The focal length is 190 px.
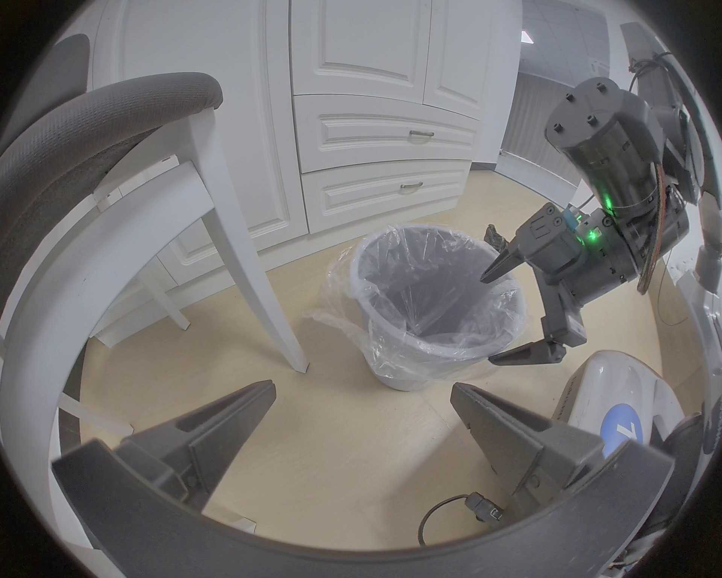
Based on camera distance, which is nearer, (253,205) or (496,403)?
(496,403)

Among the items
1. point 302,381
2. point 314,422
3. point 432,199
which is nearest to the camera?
point 314,422

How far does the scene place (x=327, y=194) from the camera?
506 millimetres

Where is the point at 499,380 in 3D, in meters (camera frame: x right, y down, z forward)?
(0.314, 0.205, 0.359)

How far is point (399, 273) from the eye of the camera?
11.77 inches

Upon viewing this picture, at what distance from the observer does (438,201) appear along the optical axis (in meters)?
0.81

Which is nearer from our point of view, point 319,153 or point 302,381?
point 302,381

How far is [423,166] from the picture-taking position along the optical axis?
0.61 meters

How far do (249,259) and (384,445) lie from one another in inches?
14.16

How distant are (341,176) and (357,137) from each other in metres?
0.11

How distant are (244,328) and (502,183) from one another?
7.235ft

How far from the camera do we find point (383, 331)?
0.18 m

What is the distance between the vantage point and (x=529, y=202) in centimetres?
119.7

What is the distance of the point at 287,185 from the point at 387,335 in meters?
0.44

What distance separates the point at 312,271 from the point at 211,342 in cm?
34.0

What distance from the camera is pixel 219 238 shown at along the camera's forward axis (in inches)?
5.47

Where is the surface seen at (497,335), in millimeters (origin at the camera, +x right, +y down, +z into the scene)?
(152, 50, 186)

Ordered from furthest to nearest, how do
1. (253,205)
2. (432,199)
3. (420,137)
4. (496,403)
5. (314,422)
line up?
(432,199) > (420,137) > (253,205) > (314,422) > (496,403)

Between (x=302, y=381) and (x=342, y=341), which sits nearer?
(x=302, y=381)

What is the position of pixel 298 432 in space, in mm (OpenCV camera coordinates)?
(-112, 260, 296)

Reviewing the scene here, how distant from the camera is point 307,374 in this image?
37.2 cm

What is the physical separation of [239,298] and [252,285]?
0.40 meters

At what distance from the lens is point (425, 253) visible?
29.0cm
